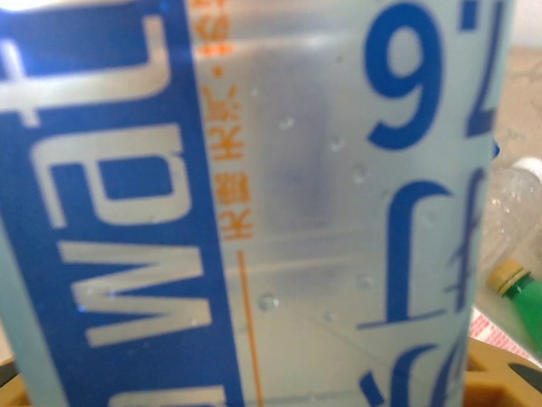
The spot at pixel x=450, y=203 and the spot at pixel x=83, y=325: distance? Use inches. Around 2.3 inches.
From where this photo was taken, how far away is the spot at pixel x=450, y=203? Use inches. Around 2.0 inches.
What is the Euclidean distance between the spot at pixel x=265, y=151 and the spot at pixel x=171, y=46? Use inches. Around 0.7 inches.
